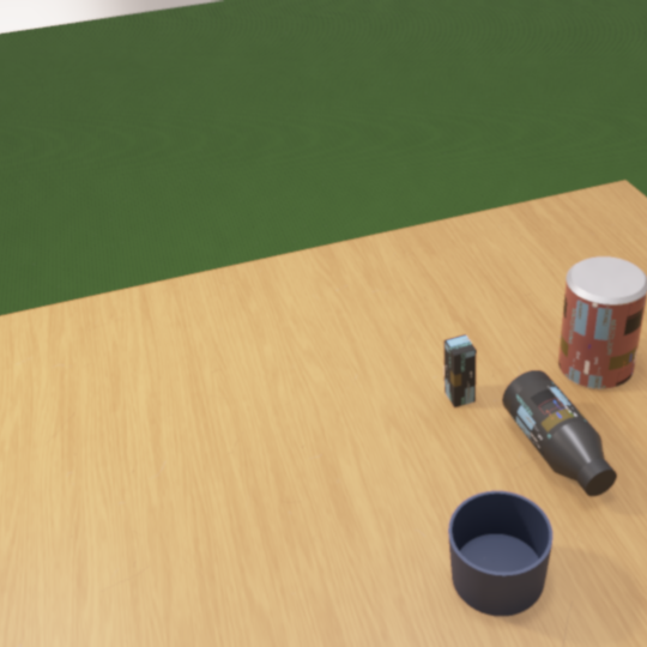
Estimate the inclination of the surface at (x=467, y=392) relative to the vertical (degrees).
0
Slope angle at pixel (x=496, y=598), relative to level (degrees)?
87
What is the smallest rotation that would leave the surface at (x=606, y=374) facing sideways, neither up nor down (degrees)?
0
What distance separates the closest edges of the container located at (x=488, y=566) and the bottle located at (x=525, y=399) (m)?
0.06
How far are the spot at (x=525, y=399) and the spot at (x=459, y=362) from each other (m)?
0.07
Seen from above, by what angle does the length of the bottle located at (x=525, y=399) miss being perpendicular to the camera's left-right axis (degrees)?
14
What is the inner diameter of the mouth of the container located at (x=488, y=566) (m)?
0.07
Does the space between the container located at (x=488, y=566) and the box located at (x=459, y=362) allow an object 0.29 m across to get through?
No.
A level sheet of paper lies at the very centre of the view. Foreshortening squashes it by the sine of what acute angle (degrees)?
37
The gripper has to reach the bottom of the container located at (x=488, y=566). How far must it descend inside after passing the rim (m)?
0.05
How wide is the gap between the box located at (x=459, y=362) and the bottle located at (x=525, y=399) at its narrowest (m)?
0.03
